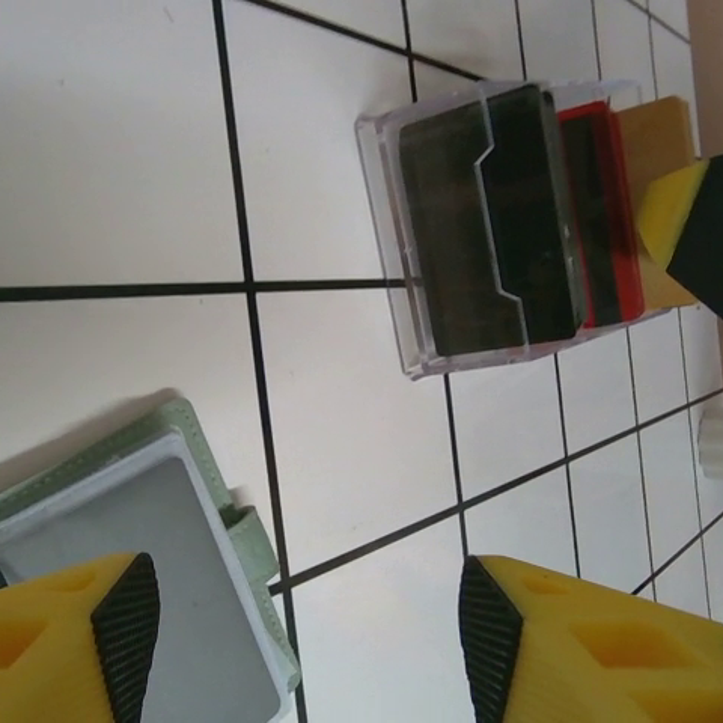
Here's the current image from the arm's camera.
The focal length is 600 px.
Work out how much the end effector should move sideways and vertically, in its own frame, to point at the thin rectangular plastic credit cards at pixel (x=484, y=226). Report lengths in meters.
The in-plane displacement from the gripper axis to the thin rectangular plastic credit cards at pixel (x=484, y=226) amounts to 0.066 meters right and 0.020 meters up.
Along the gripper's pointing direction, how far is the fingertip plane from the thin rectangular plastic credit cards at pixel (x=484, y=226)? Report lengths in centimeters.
The thin rectangular plastic credit cards at pixel (x=484, y=226): 15.2 centimeters.
